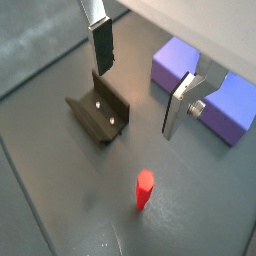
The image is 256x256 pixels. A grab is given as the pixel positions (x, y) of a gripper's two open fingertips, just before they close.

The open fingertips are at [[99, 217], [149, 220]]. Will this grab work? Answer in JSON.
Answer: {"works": false, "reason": "misses"}

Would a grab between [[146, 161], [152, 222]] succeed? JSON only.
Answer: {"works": true}

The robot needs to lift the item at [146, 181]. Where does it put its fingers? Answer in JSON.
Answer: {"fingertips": [[129, 183], [157, 196]]}

